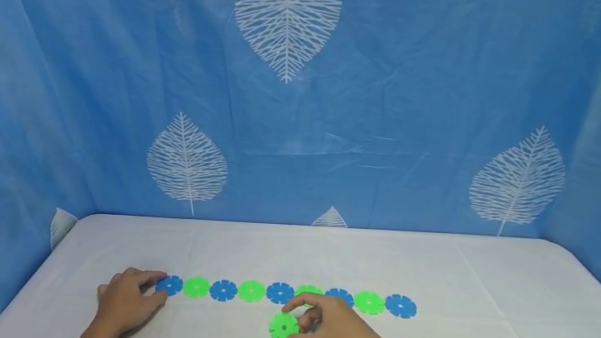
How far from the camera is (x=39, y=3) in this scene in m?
0.552

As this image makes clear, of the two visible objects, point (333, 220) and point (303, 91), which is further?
point (333, 220)

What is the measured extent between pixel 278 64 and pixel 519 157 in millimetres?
458

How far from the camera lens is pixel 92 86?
25.51 inches

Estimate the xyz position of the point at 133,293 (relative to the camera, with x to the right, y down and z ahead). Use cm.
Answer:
(-26.4, 22.1, 58.6)

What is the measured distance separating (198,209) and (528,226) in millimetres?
657

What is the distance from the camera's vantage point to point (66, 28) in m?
0.585

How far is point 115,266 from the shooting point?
70.3 centimetres

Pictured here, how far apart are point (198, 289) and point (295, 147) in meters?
0.336

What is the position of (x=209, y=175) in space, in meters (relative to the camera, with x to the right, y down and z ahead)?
(-0.186, 0.016, 0.776)

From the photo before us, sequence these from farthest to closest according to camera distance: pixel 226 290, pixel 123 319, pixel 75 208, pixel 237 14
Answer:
pixel 75 208 → pixel 226 290 → pixel 237 14 → pixel 123 319

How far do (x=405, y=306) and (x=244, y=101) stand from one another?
0.466 m

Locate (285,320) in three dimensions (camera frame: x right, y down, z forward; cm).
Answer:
(-2.5, 25.6, 60.4)

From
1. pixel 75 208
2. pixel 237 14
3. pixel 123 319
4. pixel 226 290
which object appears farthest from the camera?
pixel 75 208

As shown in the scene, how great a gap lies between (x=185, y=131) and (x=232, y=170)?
132 millimetres

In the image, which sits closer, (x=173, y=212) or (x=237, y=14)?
(x=237, y=14)

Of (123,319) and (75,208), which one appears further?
(75,208)

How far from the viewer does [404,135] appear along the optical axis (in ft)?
2.446

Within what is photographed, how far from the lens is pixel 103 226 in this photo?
79.6 cm

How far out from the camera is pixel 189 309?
62.5cm

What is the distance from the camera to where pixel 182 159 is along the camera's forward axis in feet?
2.467

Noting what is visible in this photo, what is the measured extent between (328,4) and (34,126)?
0.565 metres

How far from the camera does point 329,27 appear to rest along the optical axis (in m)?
0.638
